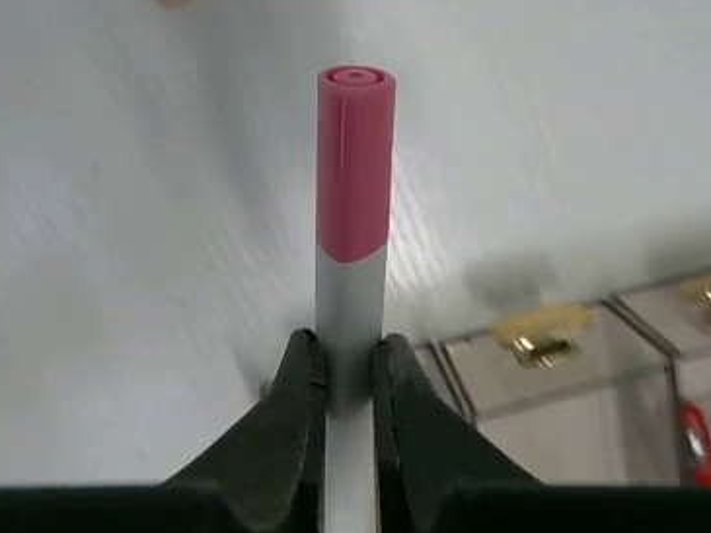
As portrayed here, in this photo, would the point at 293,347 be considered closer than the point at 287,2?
Yes

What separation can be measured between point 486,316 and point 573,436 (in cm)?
7.7

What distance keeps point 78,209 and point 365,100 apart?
0.22 meters

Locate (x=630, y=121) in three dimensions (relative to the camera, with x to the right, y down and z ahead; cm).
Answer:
(11.5, -6.1, 31.8)

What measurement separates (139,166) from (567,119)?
176 millimetres

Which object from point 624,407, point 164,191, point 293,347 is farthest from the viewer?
point 624,407

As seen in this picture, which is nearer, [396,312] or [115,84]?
[115,84]

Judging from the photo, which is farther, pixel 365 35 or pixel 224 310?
pixel 224 310

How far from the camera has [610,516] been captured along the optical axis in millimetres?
34

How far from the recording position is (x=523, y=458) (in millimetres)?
363

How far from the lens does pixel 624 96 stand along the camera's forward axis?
0.31 m

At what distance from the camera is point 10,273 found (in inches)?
12.33

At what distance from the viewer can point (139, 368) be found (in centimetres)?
33.2

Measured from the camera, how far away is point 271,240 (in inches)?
12.59

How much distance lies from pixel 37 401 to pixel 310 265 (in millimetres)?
132

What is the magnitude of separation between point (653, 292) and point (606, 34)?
115 mm

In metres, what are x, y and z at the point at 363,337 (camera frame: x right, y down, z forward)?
(0.001, 0.012, 0.136)

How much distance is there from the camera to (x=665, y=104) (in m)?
0.32

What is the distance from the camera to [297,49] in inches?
11.65

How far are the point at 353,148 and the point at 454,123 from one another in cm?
20.1

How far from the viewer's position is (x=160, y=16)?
28.7cm

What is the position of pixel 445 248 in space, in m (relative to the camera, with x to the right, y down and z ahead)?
(0.038, -0.008, 0.328)

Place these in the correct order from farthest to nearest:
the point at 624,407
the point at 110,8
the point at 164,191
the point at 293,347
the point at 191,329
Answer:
the point at 624,407 → the point at 191,329 → the point at 164,191 → the point at 110,8 → the point at 293,347
